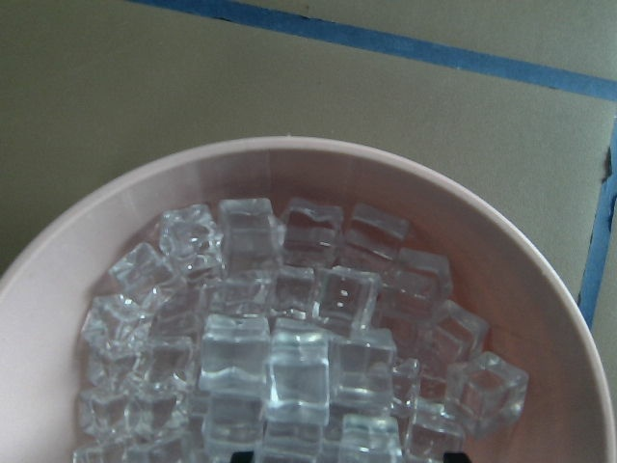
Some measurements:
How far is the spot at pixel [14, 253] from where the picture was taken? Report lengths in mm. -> around 223 mm
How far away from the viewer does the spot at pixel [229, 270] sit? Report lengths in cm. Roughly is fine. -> around 17 cm
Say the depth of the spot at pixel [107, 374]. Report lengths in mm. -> around 179 mm
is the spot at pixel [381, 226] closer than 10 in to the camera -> yes
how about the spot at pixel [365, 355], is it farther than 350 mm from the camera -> no
